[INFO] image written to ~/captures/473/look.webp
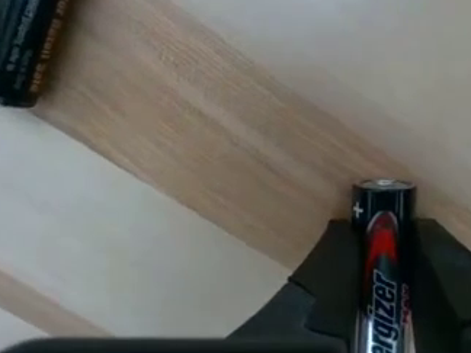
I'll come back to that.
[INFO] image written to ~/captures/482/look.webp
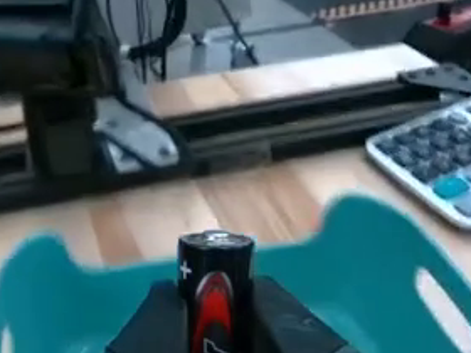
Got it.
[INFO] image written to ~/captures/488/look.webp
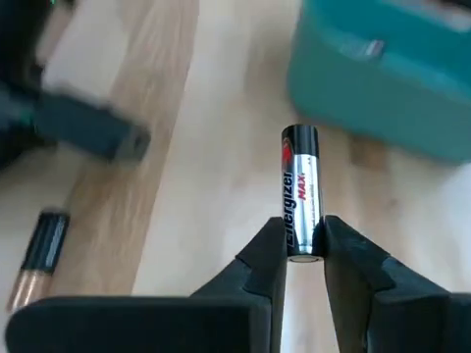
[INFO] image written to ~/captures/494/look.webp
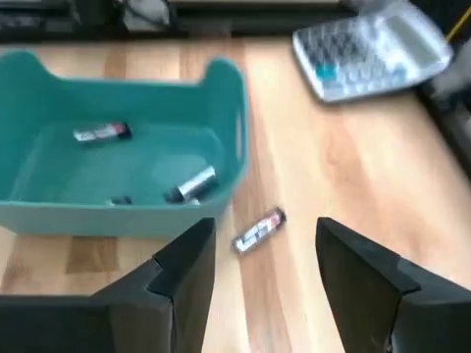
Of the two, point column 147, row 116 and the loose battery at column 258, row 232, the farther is point column 147, row 116.
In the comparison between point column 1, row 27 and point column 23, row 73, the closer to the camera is point column 23, row 73.
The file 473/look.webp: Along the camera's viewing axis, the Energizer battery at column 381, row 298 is 90 mm out.
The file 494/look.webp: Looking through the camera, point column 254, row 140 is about 316 mm away.
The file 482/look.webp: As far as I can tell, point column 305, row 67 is 590 mm from the camera.
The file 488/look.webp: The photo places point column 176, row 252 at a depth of 180 mm.
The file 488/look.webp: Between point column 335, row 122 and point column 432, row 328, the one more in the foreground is point column 432, row 328.
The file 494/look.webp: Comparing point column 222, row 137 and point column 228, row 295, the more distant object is point column 222, row 137.
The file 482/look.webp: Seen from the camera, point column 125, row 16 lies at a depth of 1167 mm.
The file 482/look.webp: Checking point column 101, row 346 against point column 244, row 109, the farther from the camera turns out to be point column 244, row 109.
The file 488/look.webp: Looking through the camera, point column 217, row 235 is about 189 mm away.
